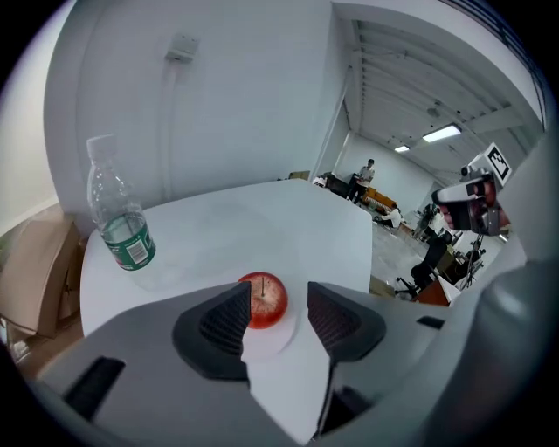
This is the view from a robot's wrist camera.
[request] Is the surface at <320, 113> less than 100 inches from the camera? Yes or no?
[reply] yes
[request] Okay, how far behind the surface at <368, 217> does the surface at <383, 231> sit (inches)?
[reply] 120.9
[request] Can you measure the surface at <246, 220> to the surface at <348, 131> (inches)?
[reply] 223.3
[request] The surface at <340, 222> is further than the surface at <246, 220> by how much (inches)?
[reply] 6.1
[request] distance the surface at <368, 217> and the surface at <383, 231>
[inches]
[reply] 169.2
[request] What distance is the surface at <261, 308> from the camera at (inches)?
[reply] 5.7
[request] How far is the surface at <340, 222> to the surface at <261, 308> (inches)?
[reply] 19.3
